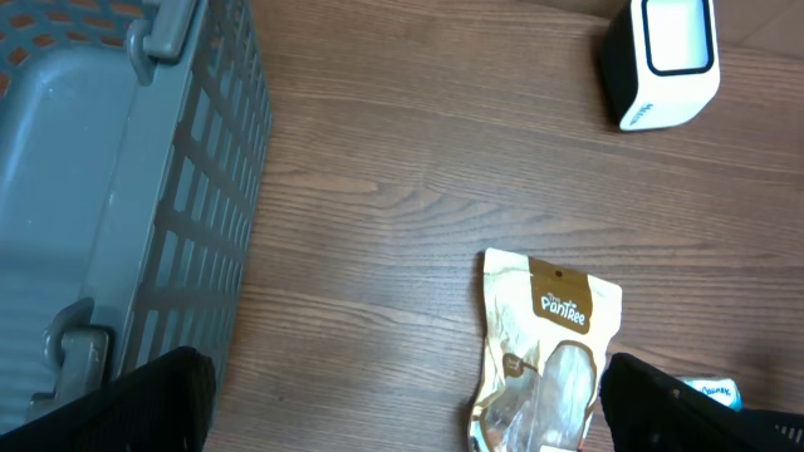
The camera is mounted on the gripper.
How far off is the packet @ [554, 306] from the hand's fingertips? Report lengths in millimetres. A rough figure will do.
Answer:
About 311 mm
Tell me the along-axis distance from the gripper's tips to the basket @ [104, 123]. Report lengths in millimetres. A rough figure will do.
Answer:
About 320 mm
The basket sits on which side of the fingers, left or right?
Answer:
Left
